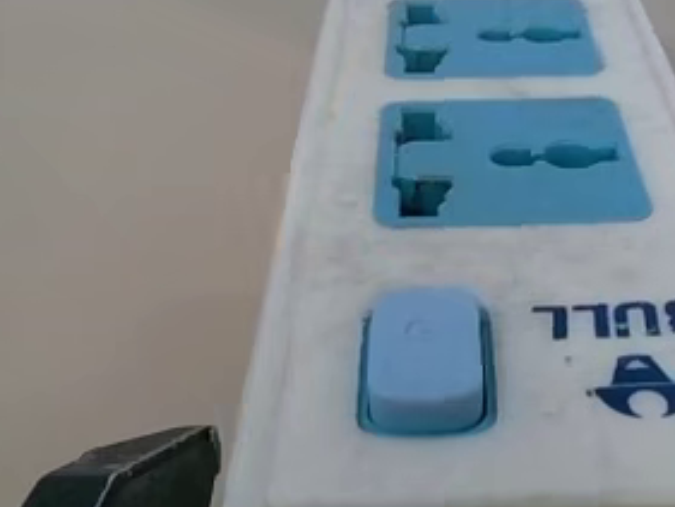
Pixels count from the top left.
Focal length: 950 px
Query: So how far is the small blue switch at (x=414, y=366) from the surface at (x=404, y=176)? Reply in plain English.
Result: roughly 1.5 in
Query: Estimate depth: the surface at (x=351, y=222). Reply in plain English.
Result: 4.4 in from the camera.
Query: distance camera the surface at (x=414, y=171)
Reply in plain English.
Result: Depth: 4.7 in.
